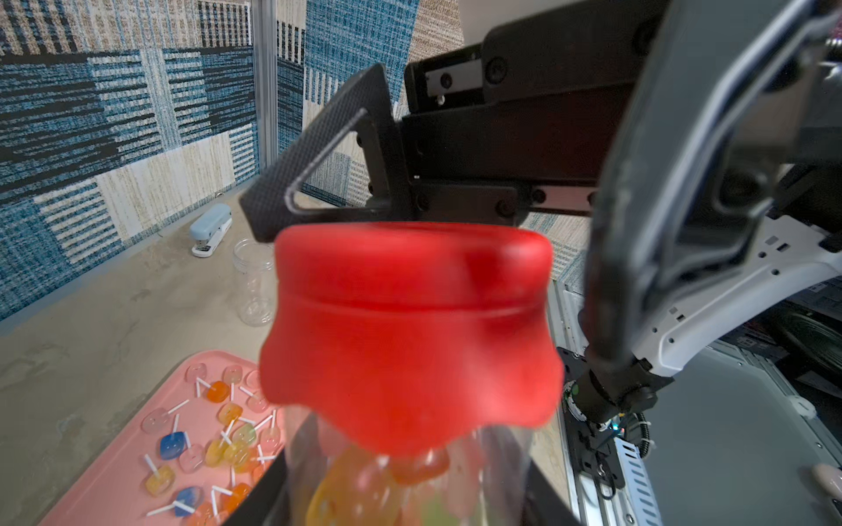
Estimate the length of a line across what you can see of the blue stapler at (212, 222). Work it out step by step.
Actual size ≈ 9.4 cm
Edges: (192, 253), (224, 205)
Apparent size = √((224 - 192)² + (253 - 205)²) = 58 px
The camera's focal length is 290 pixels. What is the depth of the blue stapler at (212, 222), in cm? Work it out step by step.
Depth = focal length × actual size / apparent size = 290 × 9.4 / 58 = 47.0 cm
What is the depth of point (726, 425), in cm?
50.4
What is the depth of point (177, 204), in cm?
55.7
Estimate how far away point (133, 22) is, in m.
0.396
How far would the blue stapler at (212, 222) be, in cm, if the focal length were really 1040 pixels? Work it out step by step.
Depth = focal length × actual size / apparent size = 1040 × 9.4 / 58 = 168.6 cm
